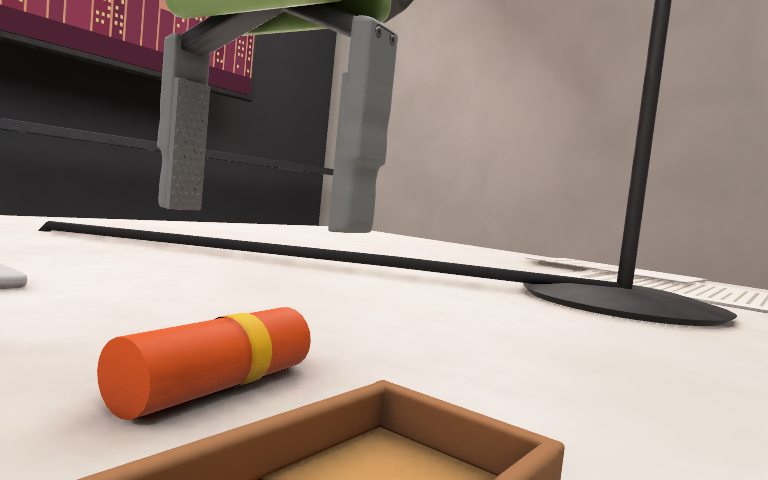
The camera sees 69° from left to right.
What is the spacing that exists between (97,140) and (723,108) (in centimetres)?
268.6

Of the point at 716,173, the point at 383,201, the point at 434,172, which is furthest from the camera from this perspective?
the point at 383,201

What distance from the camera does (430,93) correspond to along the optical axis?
3.306m

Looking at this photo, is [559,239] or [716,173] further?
[559,239]

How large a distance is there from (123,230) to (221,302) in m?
0.446

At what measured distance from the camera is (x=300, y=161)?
3645 mm

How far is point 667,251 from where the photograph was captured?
8.309ft

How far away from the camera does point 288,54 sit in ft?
11.328

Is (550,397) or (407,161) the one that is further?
(407,161)

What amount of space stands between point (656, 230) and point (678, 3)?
3.358 feet

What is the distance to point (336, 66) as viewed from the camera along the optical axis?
376.0cm

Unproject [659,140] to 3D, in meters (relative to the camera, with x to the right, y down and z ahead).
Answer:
(1.261, -0.455, 2.554)

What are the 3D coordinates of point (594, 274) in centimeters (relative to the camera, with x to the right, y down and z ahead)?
(39.8, 6.5, 105.5)

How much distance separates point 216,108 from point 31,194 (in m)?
1.049

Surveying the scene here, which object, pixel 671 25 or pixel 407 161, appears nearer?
pixel 671 25

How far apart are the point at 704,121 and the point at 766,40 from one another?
0.380m

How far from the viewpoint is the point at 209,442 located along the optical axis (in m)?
0.180

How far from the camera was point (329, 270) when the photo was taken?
77.5 centimetres

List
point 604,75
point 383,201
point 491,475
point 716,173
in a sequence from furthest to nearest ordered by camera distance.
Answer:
point 383,201, point 604,75, point 716,173, point 491,475

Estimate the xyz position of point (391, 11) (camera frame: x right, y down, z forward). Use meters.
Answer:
(0.004, -0.134, 0.327)

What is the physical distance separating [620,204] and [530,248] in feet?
1.629

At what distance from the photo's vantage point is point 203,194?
3.100 m

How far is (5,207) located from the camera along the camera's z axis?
7.706 ft
